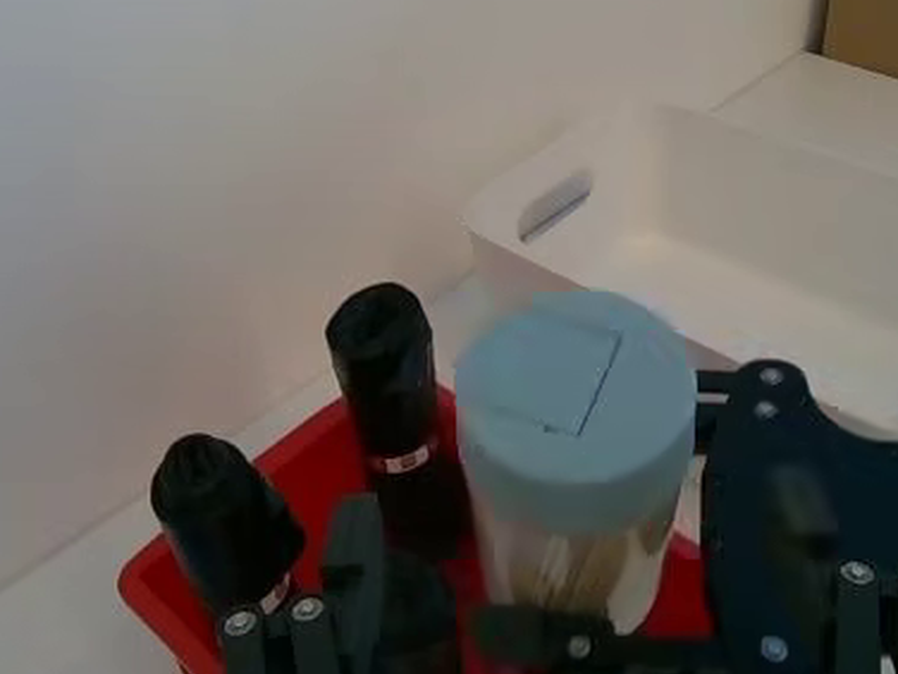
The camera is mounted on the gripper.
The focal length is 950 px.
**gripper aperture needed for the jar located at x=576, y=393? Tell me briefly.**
The jar located at x=576, y=393 has a width of 4.6 centimetres.

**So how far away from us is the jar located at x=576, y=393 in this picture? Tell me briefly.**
The z-distance from the camera to the jar located at x=576, y=393 is 18.6 centimetres.

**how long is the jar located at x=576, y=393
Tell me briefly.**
The longest measurement of the jar located at x=576, y=393 is around 7.1 centimetres.

